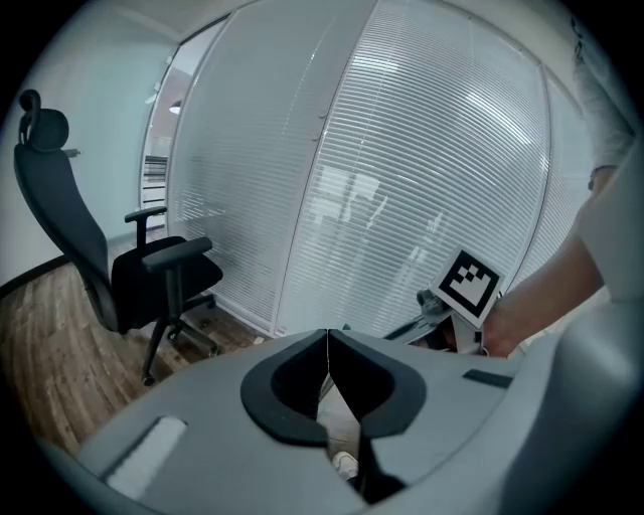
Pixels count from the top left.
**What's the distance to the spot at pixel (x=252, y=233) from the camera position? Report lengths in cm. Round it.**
About 72cm.

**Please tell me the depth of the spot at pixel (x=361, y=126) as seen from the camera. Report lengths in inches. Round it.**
That's 18in.

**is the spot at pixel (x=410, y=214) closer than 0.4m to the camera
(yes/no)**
No.

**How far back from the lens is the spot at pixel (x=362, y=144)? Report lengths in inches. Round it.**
Looks like 19in.

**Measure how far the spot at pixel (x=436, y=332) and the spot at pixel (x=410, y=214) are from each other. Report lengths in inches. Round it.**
Approximately 20in.

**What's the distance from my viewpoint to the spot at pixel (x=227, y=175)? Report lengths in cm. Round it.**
The depth is 65cm.

